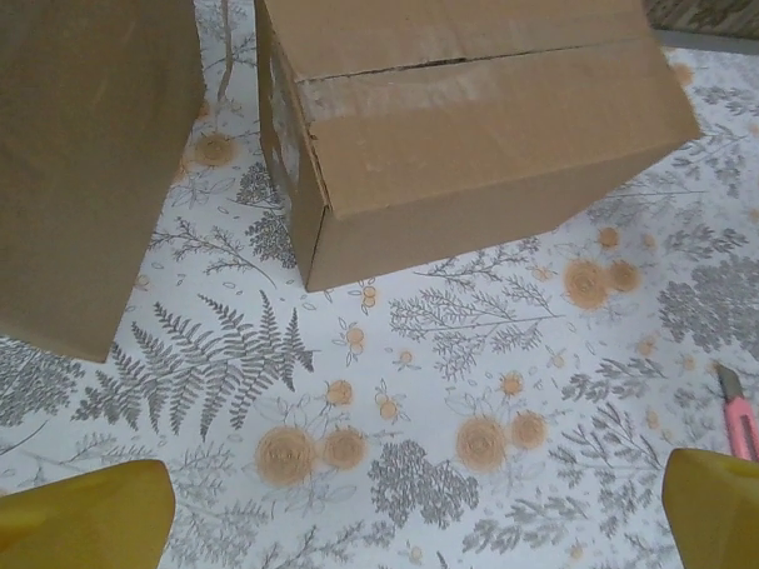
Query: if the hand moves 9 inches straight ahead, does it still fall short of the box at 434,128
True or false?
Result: False
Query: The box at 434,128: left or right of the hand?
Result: Right.
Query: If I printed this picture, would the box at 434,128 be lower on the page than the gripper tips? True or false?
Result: False.
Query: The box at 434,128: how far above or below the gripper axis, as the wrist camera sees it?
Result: Approximately 1.7 inches up.
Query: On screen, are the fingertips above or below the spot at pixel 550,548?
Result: The fingertips appear above the spot at pixel 550,548 in the image.
